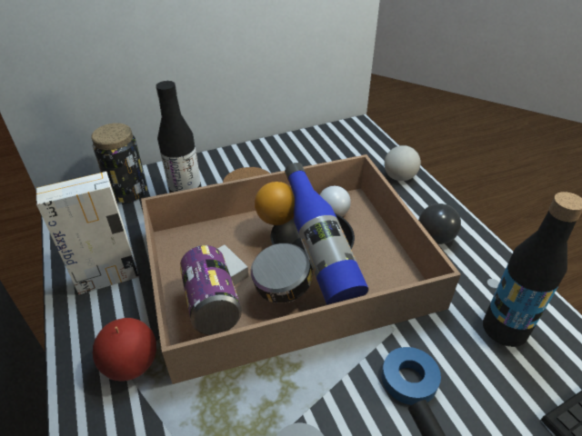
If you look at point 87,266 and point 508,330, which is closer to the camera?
point 508,330

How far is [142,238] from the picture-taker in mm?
808

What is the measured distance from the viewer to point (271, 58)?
37.38 inches

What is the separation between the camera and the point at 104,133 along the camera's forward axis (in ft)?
2.664

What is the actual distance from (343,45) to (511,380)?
0.703 m

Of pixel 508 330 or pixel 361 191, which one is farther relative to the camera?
pixel 361 191

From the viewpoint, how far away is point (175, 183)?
825 millimetres

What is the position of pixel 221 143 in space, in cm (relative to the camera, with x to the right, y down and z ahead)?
(-15.1, -16.3, 102.6)

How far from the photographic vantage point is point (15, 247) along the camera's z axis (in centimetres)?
187.2

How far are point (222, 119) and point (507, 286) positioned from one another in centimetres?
63.8

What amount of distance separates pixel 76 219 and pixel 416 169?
0.590m

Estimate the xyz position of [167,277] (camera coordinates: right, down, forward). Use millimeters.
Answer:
(-193, 93, 738)

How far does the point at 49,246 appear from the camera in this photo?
0.793m

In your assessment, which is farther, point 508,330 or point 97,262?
point 97,262

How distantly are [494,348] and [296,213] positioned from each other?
0.324 m

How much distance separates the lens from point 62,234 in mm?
637

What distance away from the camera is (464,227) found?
828 mm
